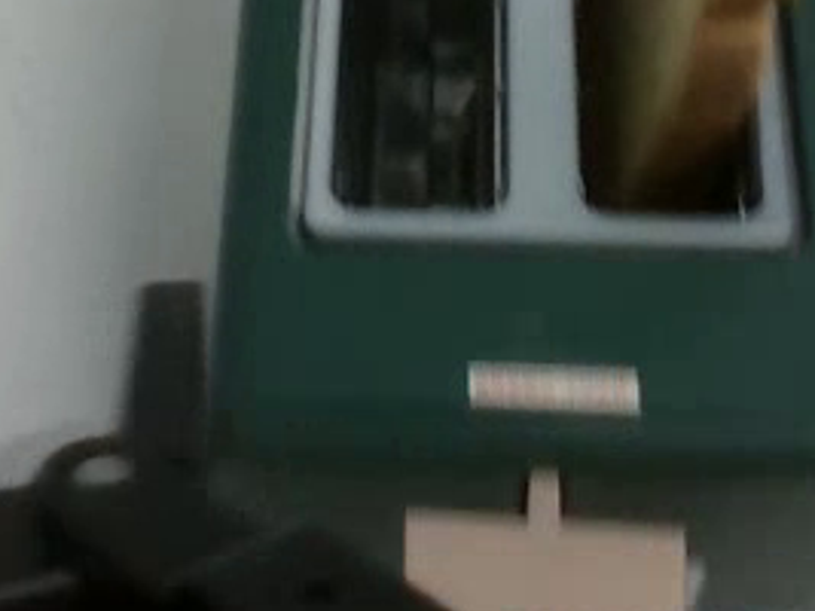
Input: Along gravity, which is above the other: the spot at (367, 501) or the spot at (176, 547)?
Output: The spot at (176, 547)
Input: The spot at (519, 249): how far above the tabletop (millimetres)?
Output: 160mm
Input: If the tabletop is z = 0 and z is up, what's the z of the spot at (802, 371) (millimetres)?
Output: 161mm
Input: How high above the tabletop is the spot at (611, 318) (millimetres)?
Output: 162mm
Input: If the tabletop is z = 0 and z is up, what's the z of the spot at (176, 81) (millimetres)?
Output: 0mm
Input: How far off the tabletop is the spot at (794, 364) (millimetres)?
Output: 161mm
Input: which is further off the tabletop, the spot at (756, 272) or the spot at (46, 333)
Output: The spot at (756, 272)
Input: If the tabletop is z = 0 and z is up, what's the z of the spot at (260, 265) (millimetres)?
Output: 162mm
